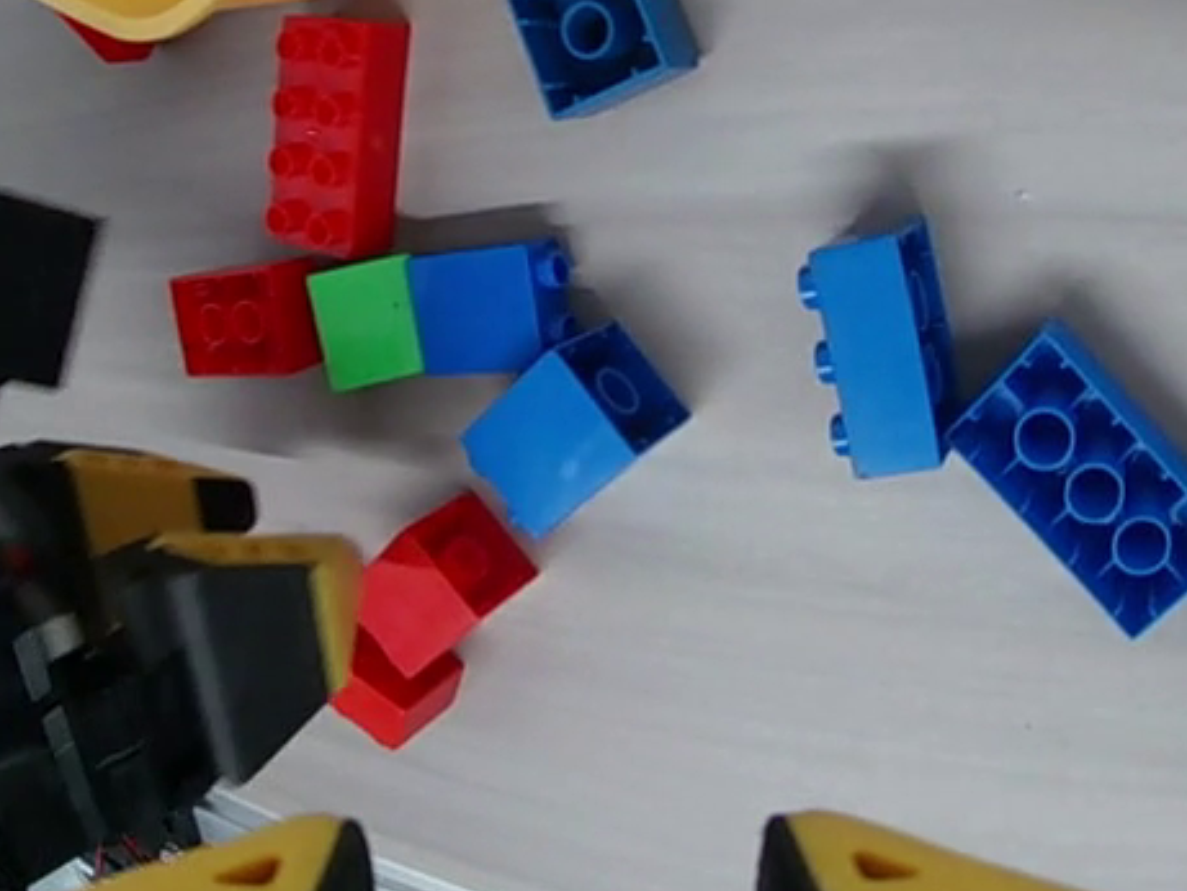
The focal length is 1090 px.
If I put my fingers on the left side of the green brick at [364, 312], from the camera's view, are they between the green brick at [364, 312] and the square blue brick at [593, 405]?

no

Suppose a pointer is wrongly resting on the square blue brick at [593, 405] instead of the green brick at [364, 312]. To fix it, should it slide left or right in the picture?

left

